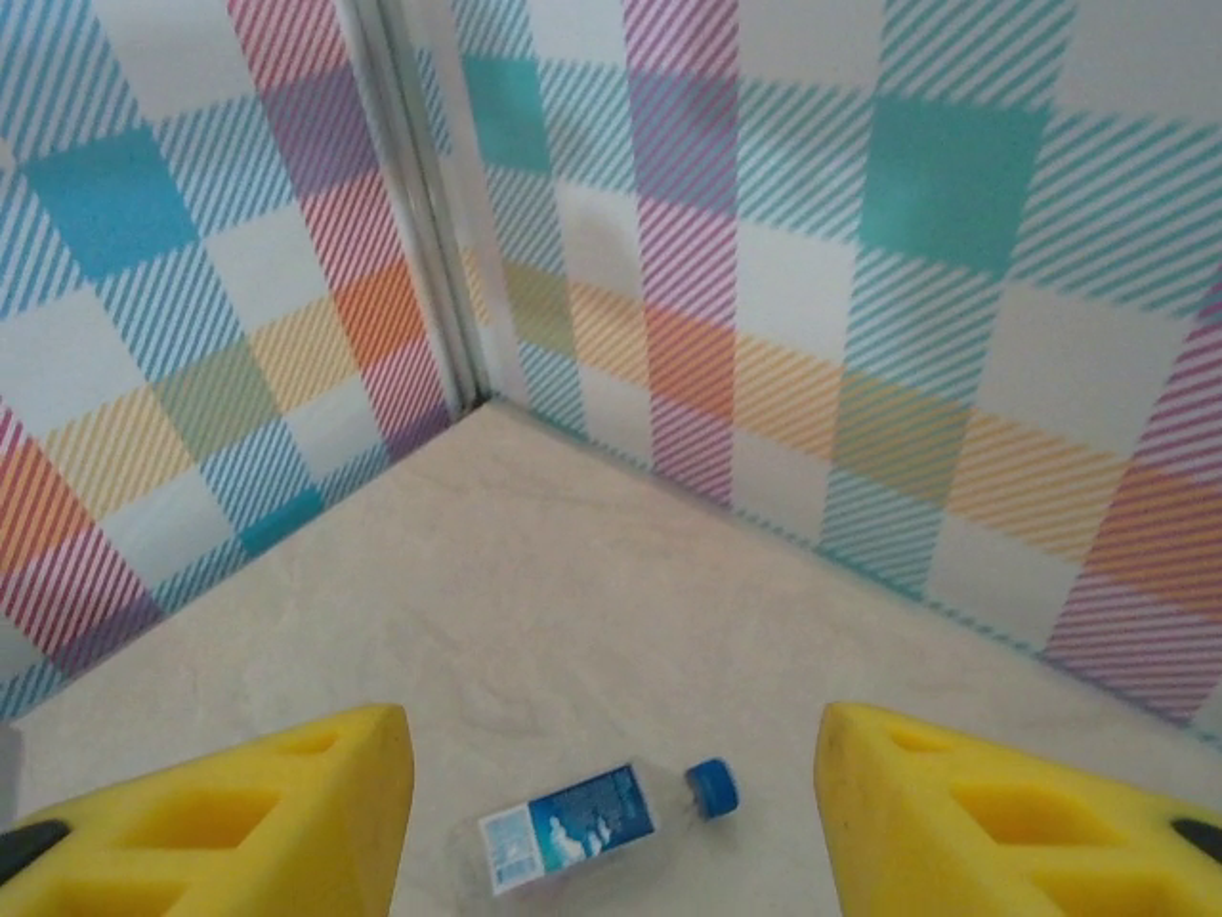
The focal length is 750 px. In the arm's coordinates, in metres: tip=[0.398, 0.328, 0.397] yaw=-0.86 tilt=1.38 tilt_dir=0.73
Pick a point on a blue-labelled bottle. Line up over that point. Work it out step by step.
Blue-labelled bottle: at (594, 824)
Going straight down, the gripper lands: below the image
Error right in the image ~ -0.032 m
Error up in the image ~ 0.149 m
Image right, in the arm's axes = (cos(yaw), sin(yaw)) = (cos(-0.86), sin(-0.86)) = (0.652, -0.758)
Image up, in the arm's axes = (-sin(yaw), cos(yaw)) = (0.758, 0.652)
Move = error right * image right + error up * image up = -0.032 * (0.652, -0.758) + 0.149 * (0.758, 0.652) = (0.092, 0.121) m
Target = tip + move = (0.398, 0.328) + (0.092, 0.121) = (0.490, 0.449) m
Distance to move = sqrt(0.092**2 + 0.121**2) = 0.152 m
Already lined up (within 0.02 m)? 0.152 >= 0.02, so no
